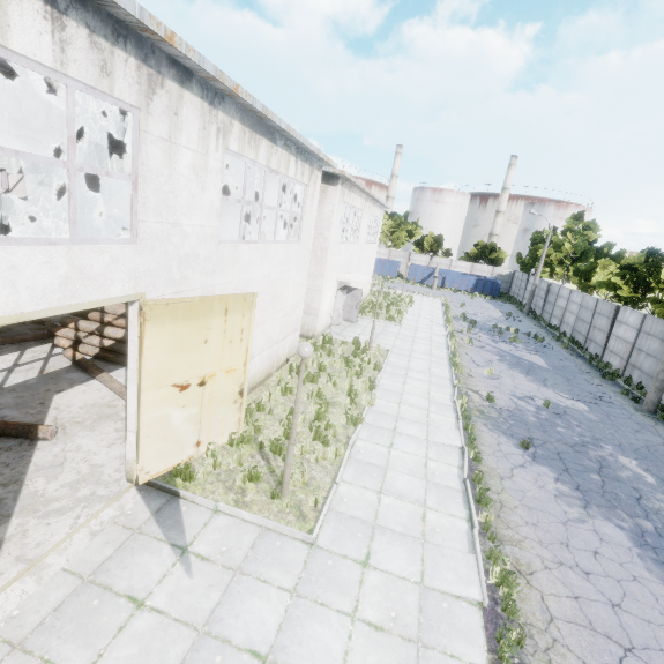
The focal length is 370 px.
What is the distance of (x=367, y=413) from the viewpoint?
12.2 m

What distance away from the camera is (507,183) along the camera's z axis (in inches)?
3021

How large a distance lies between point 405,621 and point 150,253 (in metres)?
7.39

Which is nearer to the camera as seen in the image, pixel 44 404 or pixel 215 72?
pixel 215 72

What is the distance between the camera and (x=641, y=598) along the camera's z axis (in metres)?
6.99

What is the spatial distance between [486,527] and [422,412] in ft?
16.8

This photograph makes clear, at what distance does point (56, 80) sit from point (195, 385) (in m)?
5.52

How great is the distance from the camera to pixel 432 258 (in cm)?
5532

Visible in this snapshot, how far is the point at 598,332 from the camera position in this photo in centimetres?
2499

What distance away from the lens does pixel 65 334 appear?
12716 millimetres

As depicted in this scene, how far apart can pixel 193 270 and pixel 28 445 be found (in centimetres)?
532

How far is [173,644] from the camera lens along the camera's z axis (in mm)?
5084

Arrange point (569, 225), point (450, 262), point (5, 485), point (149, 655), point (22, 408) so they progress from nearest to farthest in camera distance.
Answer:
point (149, 655)
point (5, 485)
point (22, 408)
point (569, 225)
point (450, 262)

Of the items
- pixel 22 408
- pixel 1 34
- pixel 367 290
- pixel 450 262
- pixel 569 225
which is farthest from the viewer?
pixel 450 262

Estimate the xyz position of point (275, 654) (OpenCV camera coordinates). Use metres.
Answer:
(-0.78, 4.40, 5.17)

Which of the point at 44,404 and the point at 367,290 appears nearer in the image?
the point at 44,404

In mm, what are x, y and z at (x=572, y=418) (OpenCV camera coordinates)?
(9341, 3343, 14480)

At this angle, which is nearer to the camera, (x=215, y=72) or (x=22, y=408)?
(x=215, y=72)

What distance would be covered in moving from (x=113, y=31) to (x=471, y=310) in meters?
35.2

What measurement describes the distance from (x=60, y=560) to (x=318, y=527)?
13.8ft

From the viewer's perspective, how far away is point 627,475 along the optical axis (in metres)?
11.1

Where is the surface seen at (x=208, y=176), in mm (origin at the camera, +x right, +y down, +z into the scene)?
(-2569, -3252, 7596)

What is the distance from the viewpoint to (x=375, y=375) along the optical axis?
15554 millimetres
